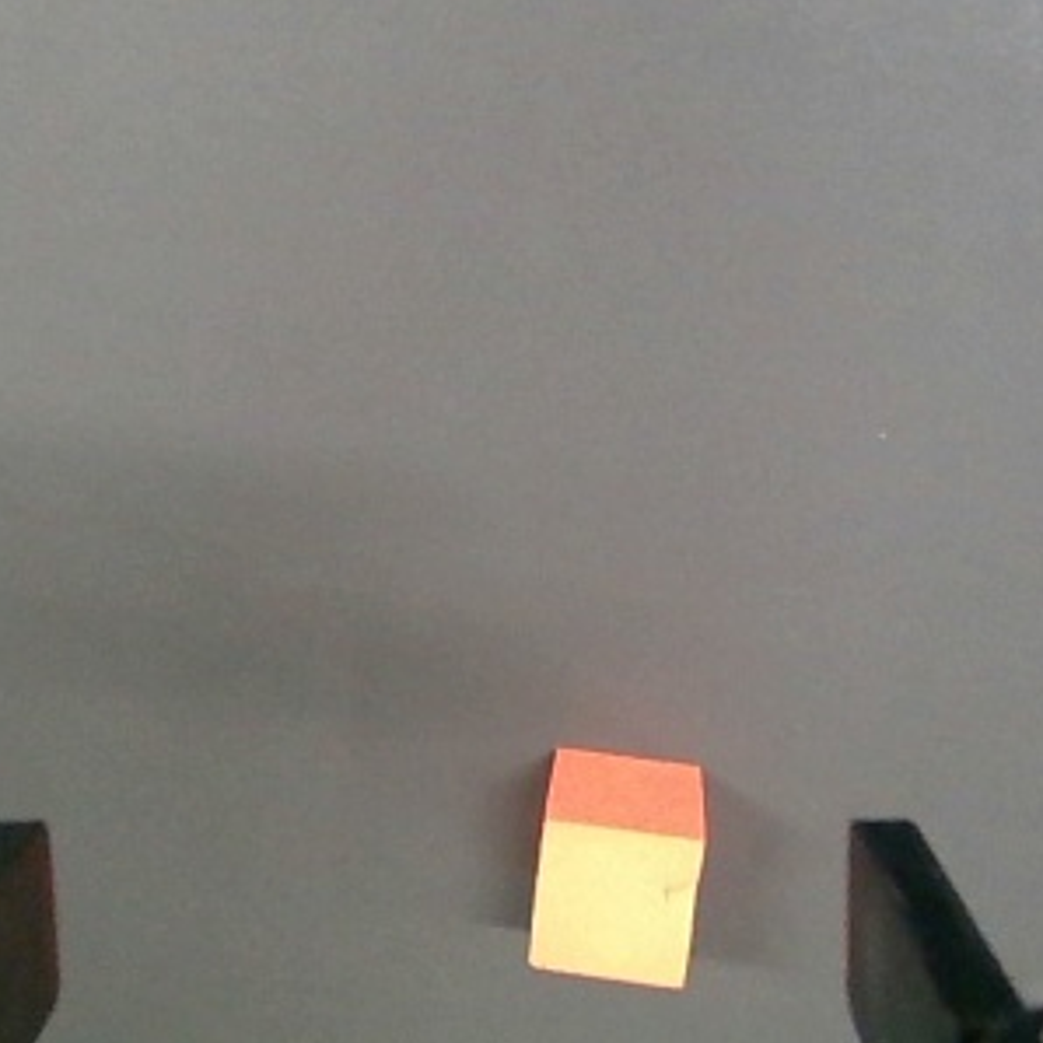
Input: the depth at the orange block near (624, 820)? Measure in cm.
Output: It's roughly 51.0 cm from the lens.
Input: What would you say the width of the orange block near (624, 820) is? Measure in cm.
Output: It measures about 6.0 cm.
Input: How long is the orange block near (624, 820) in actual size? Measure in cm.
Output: 8.5 cm or so.
